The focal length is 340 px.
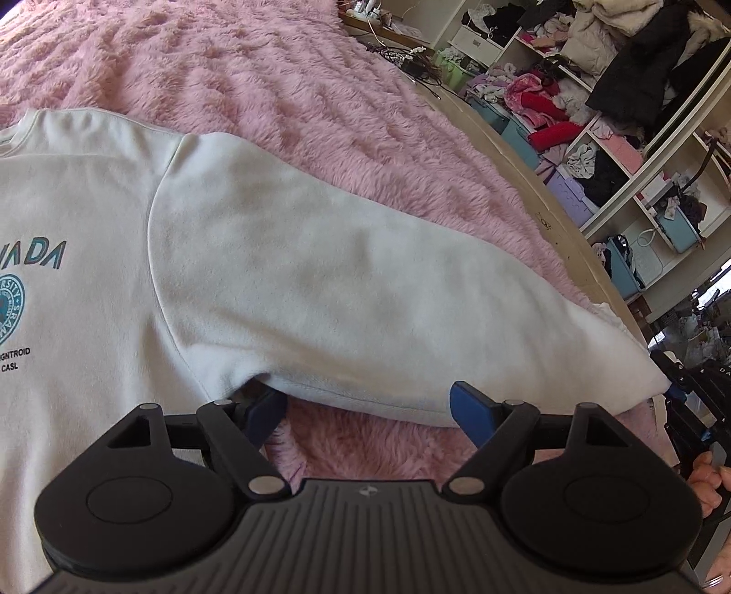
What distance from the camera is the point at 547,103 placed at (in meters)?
1.393

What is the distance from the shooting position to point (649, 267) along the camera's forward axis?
1.307 metres

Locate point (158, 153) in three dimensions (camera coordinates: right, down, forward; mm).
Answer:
(-159, -115, 206)

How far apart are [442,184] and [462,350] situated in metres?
0.190

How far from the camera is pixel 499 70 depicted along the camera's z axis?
64.10 inches

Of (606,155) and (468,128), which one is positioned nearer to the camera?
(468,128)

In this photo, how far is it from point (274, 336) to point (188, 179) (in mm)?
136

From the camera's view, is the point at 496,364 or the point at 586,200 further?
the point at 586,200

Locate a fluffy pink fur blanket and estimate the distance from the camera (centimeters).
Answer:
[283,77], 37.1 centimeters

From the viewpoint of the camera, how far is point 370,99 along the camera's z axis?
42.9 cm

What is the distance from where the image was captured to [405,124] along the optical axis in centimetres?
41.2

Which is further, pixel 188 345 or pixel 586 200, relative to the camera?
pixel 586 200

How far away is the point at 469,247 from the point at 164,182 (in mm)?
236

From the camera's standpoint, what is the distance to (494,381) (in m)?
0.194

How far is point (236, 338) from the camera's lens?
0.509 feet

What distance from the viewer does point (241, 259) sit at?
186 mm

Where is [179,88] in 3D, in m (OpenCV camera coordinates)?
(-0.203, -0.233, 0.272)

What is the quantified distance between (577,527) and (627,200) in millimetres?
1637
